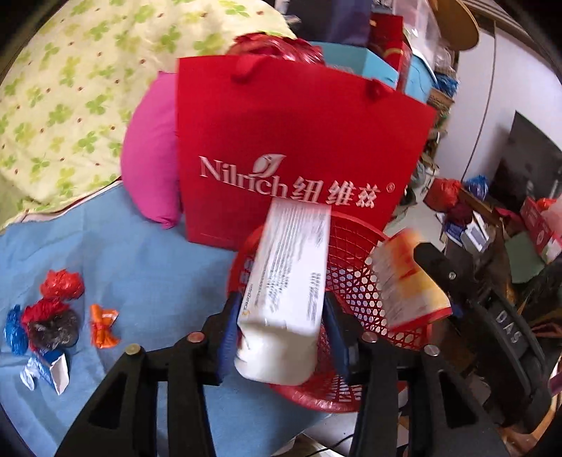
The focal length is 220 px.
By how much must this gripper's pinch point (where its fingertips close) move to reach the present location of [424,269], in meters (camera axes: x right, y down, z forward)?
(0.106, -0.014, 0.002)

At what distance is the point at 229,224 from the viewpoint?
0.359 m

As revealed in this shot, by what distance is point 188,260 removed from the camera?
387 millimetres

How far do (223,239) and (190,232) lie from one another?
0.076 metres

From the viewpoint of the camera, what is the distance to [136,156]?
1.266ft

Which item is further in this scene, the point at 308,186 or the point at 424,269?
the point at 308,186

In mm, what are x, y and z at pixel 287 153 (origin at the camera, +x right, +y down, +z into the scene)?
(9, -106, 244)

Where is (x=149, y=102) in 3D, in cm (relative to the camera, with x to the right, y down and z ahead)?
(-33.2, -35.2, 38.6)

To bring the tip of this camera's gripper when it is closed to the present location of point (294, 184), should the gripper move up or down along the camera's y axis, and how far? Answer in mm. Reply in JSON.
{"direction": "up", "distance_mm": 110}

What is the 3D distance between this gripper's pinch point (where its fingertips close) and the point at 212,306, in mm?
237

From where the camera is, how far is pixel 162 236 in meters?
0.417

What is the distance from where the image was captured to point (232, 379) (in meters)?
0.251

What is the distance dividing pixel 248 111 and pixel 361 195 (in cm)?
19.0

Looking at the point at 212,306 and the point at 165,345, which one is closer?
the point at 165,345

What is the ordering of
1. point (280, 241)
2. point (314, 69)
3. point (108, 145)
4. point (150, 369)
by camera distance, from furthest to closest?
point (108, 145) > point (314, 69) > point (280, 241) > point (150, 369)

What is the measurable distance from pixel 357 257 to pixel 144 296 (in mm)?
364

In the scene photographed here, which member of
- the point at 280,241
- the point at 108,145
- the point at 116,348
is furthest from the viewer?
the point at 108,145

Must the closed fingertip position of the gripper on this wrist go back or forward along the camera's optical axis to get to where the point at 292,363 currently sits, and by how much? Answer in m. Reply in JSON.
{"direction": "back", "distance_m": 0.020}

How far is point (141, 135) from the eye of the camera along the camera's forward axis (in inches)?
14.72

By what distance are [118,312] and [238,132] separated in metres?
0.340

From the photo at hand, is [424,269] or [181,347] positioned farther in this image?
[424,269]

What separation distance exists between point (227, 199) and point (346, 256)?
207mm

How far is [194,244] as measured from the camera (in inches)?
16.41

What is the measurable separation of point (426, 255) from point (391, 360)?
110 millimetres

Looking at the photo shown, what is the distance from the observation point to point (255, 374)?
0.362 ft

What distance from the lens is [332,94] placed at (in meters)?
0.187

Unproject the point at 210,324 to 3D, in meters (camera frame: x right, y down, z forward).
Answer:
(-0.031, 0.036, 0.087)
